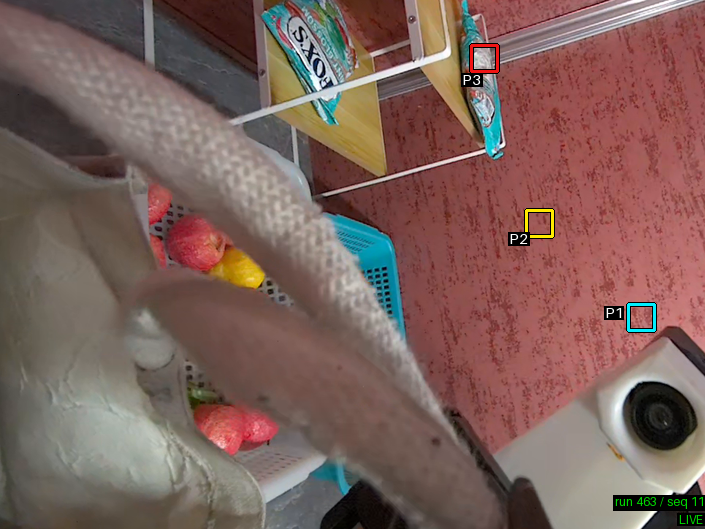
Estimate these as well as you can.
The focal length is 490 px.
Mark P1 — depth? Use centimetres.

71.2 centimeters

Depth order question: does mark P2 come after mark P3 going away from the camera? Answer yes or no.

Yes

